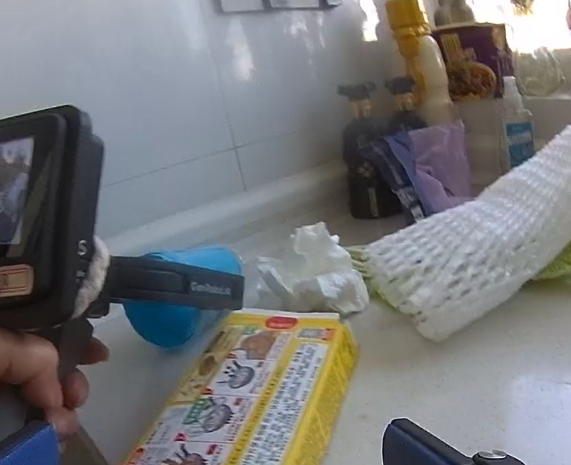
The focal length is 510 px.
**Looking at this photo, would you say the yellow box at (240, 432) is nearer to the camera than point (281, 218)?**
Yep

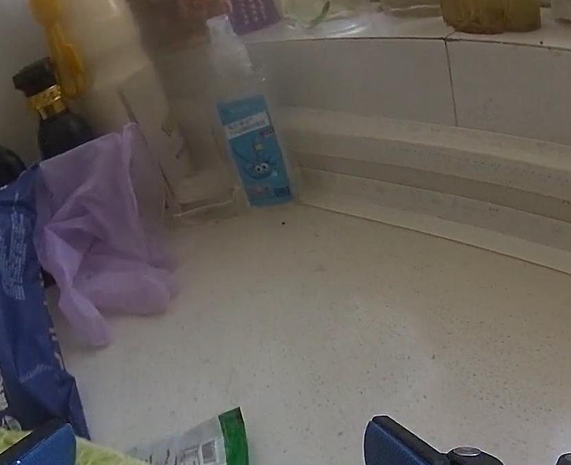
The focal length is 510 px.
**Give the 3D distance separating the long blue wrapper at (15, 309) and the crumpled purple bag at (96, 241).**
About 79 millimetres

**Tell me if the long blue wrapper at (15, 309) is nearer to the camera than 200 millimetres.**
Nope

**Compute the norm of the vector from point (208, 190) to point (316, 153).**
About 83 millimetres

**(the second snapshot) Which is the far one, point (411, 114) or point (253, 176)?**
Point (253, 176)

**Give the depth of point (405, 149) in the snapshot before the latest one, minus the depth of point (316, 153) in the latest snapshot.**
179 millimetres

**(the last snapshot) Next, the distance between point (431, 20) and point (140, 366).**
About 271 millimetres

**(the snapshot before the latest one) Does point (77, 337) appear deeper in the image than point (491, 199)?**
Nope

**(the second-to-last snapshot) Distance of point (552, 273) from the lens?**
About 331 millimetres

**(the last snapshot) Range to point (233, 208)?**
About 372 millimetres

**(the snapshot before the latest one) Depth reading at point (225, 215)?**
About 522 millimetres

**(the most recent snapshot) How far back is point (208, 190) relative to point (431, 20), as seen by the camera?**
About 75 millimetres

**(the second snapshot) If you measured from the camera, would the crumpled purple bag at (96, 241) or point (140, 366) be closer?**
Point (140, 366)

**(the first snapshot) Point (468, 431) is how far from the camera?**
About 219 millimetres

